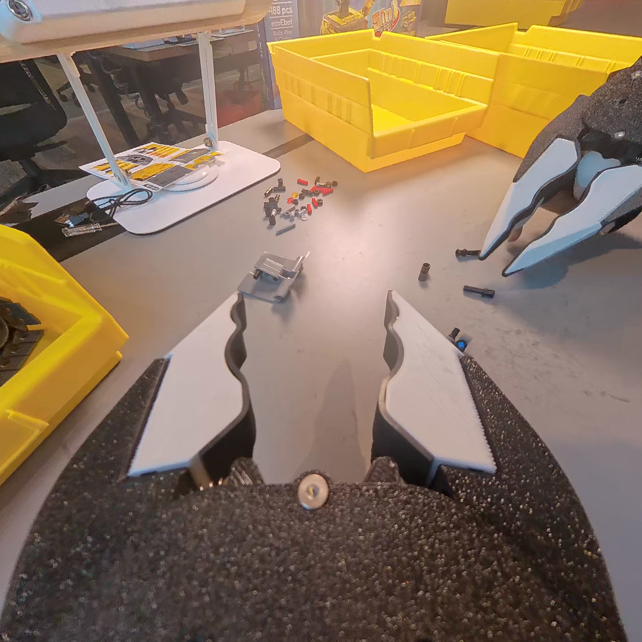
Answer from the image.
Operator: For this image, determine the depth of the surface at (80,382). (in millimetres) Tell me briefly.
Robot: Roughly 164 millimeters from the viewpoint.
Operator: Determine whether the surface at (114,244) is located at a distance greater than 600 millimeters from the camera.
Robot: No
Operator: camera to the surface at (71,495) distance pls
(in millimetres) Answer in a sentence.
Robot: The surface at (71,495) sits about 54 millimeters away.
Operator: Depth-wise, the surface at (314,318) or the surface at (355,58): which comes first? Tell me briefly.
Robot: The surface at (314,318), it seems.
